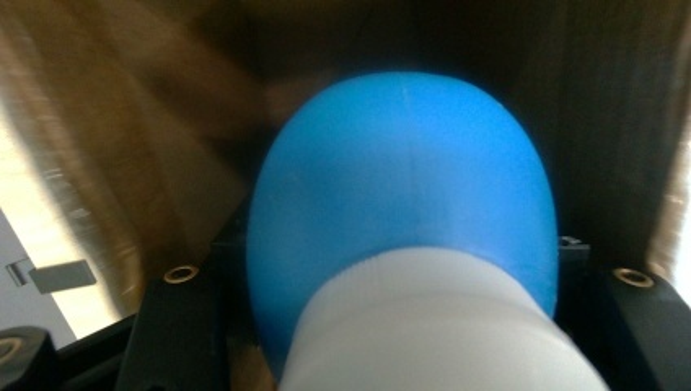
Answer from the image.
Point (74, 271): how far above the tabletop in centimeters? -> Its height is 0.0 cm.
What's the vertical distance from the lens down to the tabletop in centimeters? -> The camera is at 20.9 cm.
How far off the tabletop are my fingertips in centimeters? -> I'd estimate 10.6 cm.
